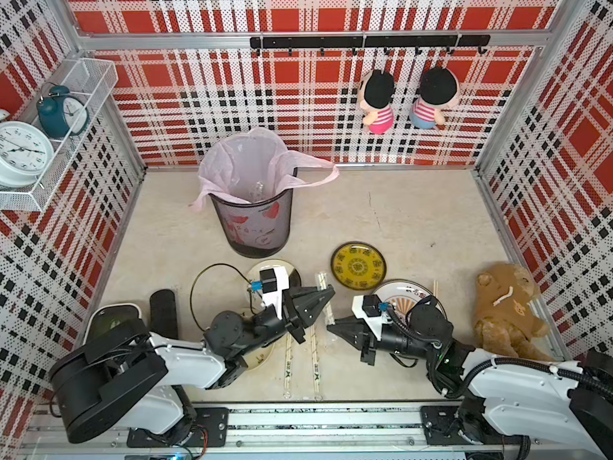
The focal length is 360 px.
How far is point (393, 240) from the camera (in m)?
1.05
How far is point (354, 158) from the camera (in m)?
1.28
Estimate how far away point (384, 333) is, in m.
0.69
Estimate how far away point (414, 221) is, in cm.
108.2
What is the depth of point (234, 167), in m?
0.96
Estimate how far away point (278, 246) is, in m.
1.02
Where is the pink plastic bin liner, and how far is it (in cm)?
(256, 165), 96.4 cm
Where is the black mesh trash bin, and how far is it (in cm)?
(254, 229), 89.1 cm
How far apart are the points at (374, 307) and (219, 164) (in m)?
0.53
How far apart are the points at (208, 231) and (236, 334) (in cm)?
52.9
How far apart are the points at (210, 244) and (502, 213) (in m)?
0.93
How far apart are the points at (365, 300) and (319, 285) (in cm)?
8.8
